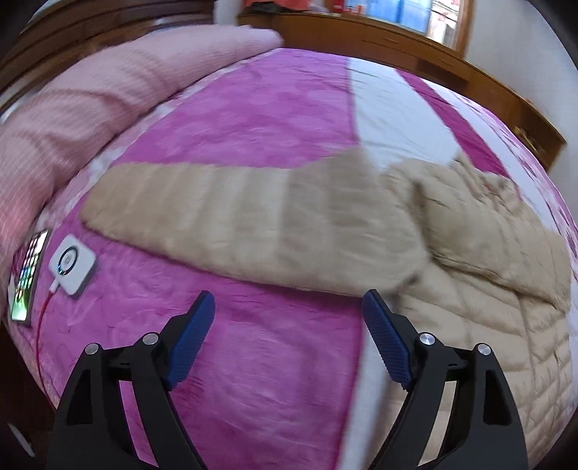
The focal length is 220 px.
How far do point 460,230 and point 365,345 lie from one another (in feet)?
0.590

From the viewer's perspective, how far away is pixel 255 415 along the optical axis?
12.4 centimetres

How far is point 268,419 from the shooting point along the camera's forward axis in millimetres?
123

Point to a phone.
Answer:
[28, 274]

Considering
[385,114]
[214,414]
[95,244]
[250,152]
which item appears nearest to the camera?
[214,414]

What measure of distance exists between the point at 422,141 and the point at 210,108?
1.514ft

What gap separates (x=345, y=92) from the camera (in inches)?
19.61

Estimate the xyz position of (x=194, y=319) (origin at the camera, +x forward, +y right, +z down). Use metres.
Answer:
(0.089, -0.041, 0.037)

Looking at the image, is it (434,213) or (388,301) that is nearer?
(388,301)

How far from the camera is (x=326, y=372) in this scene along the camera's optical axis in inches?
5.83

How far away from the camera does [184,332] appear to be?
0.256 feet

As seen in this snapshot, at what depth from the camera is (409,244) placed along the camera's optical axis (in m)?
0.173

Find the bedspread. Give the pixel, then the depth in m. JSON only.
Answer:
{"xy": [252, 108], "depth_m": 0.407}

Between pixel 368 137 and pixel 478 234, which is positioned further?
pixel 368 137

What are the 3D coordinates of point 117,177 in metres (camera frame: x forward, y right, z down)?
(0.245, -0.245, -0.085)

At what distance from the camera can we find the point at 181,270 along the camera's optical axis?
0.651 ft

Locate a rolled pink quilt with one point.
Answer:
[90,94]

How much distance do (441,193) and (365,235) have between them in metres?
0.178

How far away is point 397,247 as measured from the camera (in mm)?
165

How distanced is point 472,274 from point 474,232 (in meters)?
0.067
